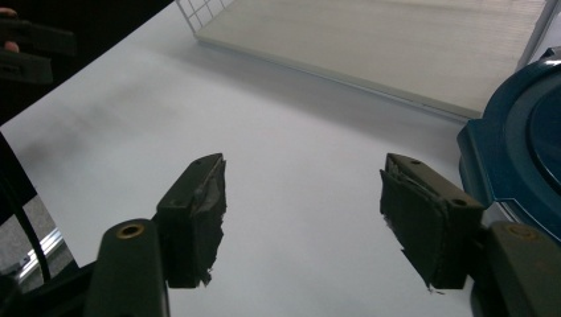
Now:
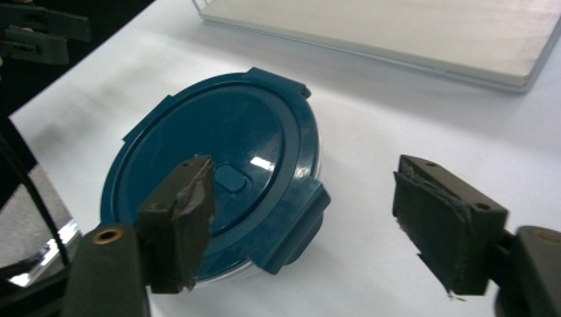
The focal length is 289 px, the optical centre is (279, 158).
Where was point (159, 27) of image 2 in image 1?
[151, 46]
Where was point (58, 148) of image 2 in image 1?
[44, 165]
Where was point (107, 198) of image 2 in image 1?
moved
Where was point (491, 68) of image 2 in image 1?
[462, 104]
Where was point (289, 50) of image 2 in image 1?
[277, 77]
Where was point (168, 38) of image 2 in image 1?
[160, 58]
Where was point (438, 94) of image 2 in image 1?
[416, 125]
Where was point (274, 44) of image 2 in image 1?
[264, 69]
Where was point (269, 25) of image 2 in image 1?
[259, 52]
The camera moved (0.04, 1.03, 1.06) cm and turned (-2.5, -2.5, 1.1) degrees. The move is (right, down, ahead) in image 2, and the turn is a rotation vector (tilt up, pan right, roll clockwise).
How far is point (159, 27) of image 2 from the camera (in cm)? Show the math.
Same point in image 1: (151, 46)
Lens distortion: small
Without the rotation = (151, 46) rotated by (2.5, 2.5, -1.1) degrees = (161, 36)
Parallax in y = 36 - 27 = 9 px, too small to triangulate
Depth: about 45.6 cm
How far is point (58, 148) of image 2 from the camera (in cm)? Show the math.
Same point in image 1: (44, 165)
Lens distortion: small
Without the rotation = (44, 165) rotated by (2.5, 2.5, -1.1) degrees = (64, 157)
Parallax in y = 157 - 148 = 9 px, too small to triangulate
Depth: about 35.9 cm
